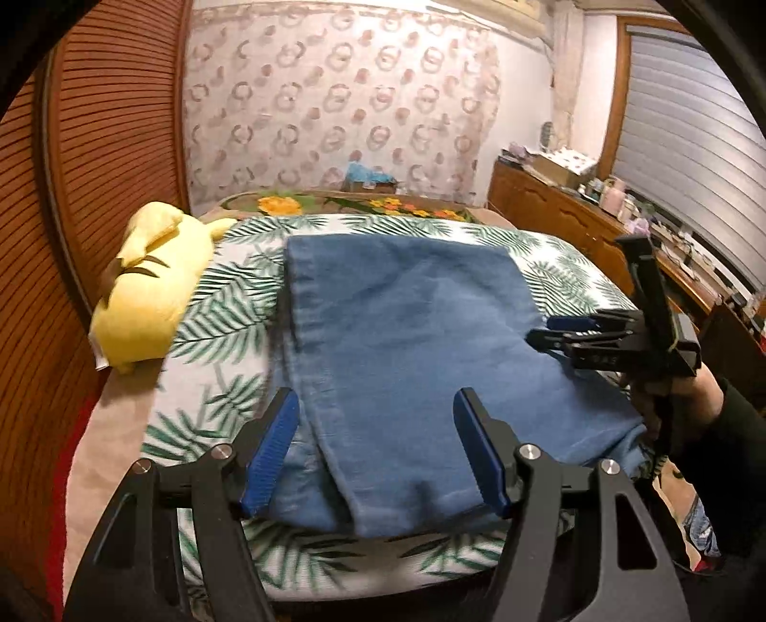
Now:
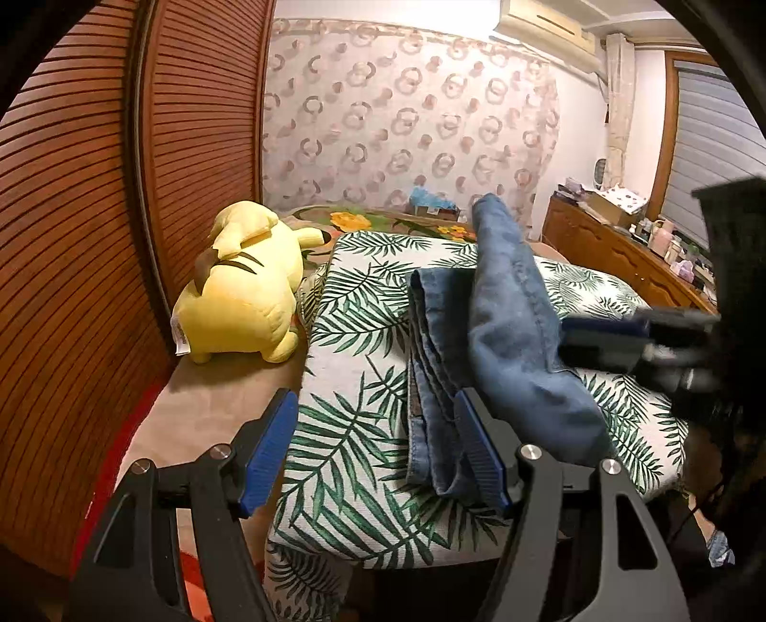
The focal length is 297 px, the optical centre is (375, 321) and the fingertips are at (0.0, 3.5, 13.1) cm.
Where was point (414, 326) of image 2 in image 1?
[282, 321]
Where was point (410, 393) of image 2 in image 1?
[259, 404]
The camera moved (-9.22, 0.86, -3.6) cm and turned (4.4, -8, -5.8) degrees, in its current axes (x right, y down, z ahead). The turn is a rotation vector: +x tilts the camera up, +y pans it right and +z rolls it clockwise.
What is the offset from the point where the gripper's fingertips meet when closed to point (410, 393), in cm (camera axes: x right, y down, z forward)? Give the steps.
Match in image 1: (259, 404)
Lens distortion: too large to triangulate
Depth ~ 22.1 cm
Right of the camera ~ 2.7 cm
Down from the camera ~ 5.5 cm
Offset = (right, down, depth) - fingertips = (2.7, 5.5, 22.1) - (0.0, 3.5, 13.1) = (2.7, 2.0, 9.0) cm
Would closing now pinch that exact spot? no
